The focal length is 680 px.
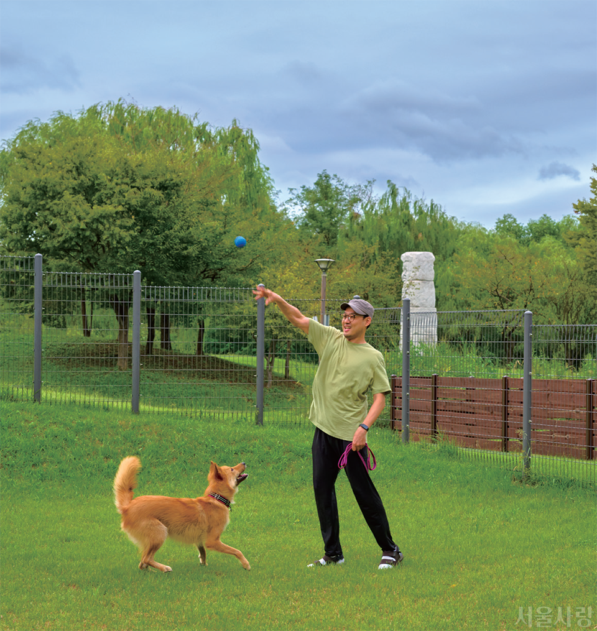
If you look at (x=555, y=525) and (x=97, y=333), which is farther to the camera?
(x=97, y=333)

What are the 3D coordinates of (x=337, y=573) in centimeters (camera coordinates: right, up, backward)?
(31, -206, -543)

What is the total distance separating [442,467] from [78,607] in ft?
20.5

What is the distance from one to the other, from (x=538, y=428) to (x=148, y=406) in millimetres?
6337

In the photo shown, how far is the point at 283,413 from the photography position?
12227mm

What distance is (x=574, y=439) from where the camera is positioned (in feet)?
30.3

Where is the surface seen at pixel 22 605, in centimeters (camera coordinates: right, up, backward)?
(-194, -203, -477)

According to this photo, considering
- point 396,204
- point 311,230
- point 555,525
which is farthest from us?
point 311,230

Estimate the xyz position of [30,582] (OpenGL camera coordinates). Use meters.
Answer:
(-2.07, -2.06, -5.27)

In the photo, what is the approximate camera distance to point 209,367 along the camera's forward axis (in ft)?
39.0

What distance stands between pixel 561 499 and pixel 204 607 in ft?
17.9

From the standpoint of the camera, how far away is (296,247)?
1168 inches

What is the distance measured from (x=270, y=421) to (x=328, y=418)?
6623mm

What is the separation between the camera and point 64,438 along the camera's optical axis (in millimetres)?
9742

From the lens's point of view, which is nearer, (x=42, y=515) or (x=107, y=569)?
(x=107, y=569)

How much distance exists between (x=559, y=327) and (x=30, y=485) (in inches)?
280

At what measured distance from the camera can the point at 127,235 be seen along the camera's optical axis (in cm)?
2091

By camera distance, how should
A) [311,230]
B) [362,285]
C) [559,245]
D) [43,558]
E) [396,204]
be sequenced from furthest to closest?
[559,245], [311,230], [396,204], [362,285], [43,558]

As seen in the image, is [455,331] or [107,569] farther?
[455,331]

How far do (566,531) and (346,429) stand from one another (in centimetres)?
316

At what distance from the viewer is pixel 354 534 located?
22.8 ft

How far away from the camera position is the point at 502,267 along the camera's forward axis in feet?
95.5

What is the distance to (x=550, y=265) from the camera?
30.6 meters
